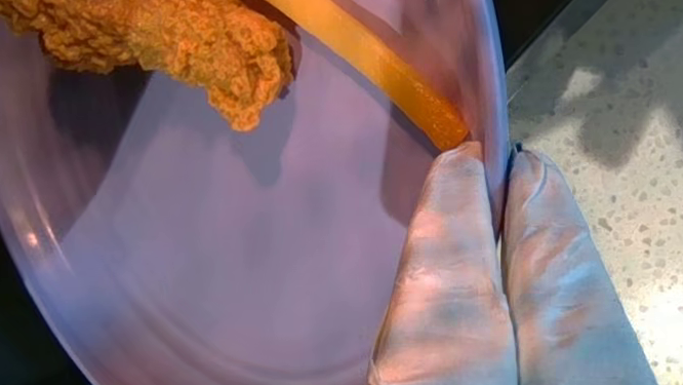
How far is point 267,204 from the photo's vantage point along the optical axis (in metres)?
0.193

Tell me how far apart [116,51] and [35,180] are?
2.65 inches

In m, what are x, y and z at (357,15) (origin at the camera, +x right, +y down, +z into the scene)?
(0.004, -0.041, 0.158)

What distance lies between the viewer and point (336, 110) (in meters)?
0.171

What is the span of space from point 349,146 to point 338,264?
3.2cm

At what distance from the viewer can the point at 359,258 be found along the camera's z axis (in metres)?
0.176

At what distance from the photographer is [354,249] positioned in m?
0.177

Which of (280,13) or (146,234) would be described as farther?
(146,234)

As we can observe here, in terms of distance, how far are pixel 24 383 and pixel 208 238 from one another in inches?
7.53

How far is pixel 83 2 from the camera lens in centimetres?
17.0

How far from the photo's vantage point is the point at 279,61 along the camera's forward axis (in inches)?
6.64

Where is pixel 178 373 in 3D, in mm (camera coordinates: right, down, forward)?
(-48, 55, 207)

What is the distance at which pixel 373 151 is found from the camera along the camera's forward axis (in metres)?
0.168

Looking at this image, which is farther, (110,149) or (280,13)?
(110,149)

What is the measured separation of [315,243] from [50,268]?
3.60 inches

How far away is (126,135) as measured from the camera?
8.53 inches

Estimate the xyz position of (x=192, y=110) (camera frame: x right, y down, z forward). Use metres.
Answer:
(-0.043, -0.024, 0.201)

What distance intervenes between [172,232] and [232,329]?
36 millimetres

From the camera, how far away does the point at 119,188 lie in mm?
221

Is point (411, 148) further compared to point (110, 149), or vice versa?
point (110, 149)

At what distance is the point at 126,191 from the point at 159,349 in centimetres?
5.1
